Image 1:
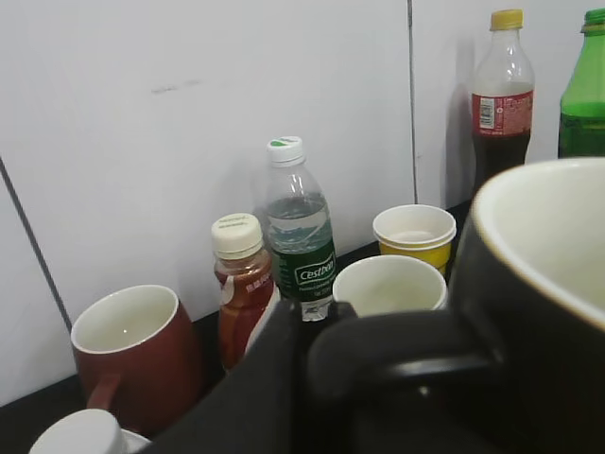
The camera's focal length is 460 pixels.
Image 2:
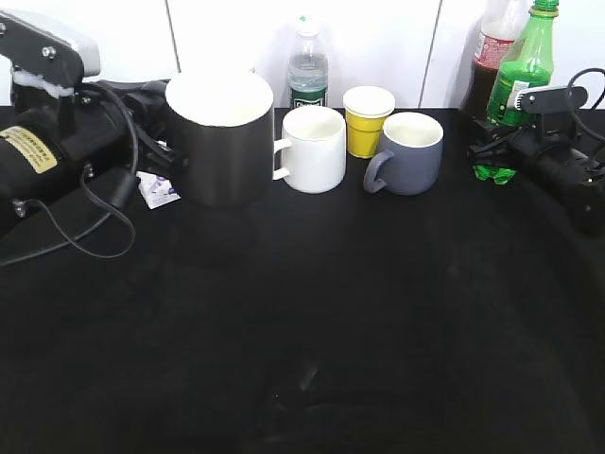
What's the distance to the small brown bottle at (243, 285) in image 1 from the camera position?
about 28.5cm
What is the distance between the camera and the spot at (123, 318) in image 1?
about 36.8cm
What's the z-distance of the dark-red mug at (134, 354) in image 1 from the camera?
about 31.1cm
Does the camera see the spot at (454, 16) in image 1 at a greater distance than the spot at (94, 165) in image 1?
yes
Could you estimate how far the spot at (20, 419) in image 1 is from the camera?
about 36.9cm
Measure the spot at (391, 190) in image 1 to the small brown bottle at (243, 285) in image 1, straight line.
about 30.0cm
